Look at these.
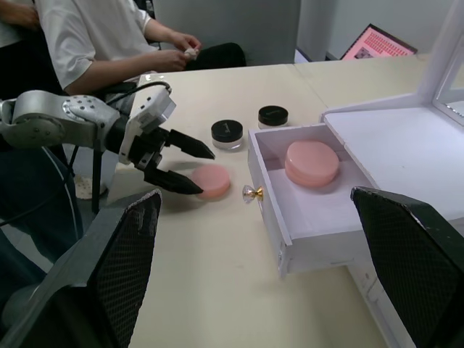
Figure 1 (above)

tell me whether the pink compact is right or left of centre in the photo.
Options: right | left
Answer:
right
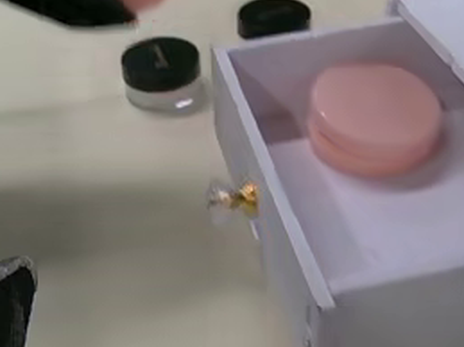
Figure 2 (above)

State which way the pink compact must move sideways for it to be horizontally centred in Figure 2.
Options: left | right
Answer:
left
